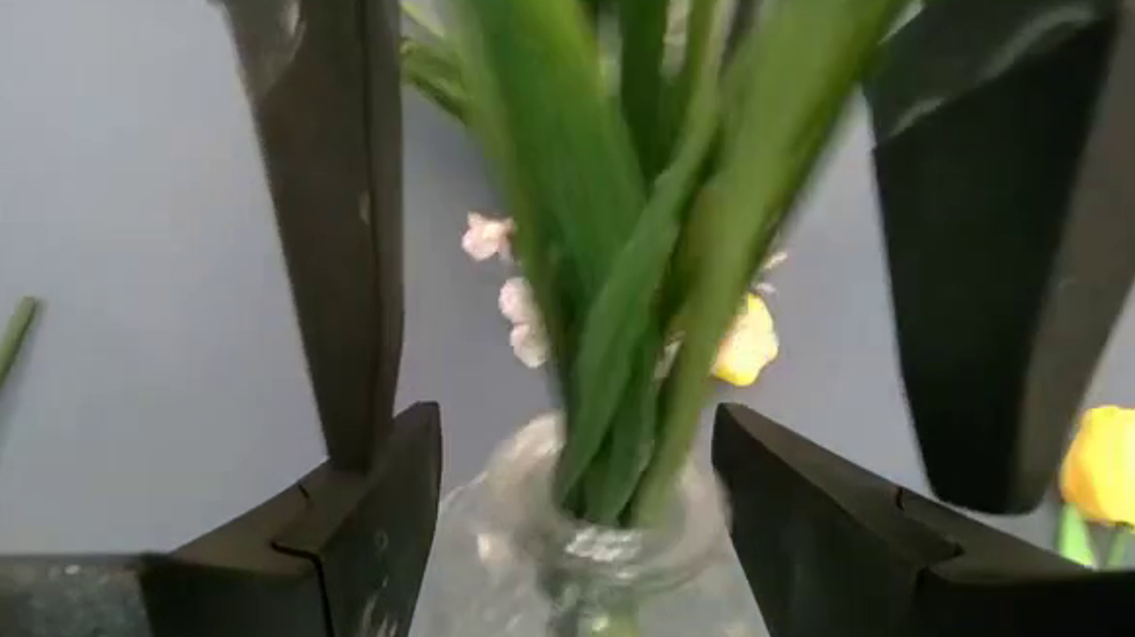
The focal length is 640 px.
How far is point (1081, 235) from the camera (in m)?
0.07
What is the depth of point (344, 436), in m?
0.08
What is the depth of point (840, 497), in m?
0.07
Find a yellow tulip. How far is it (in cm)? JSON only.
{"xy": [1102, 460], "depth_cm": 23.2}
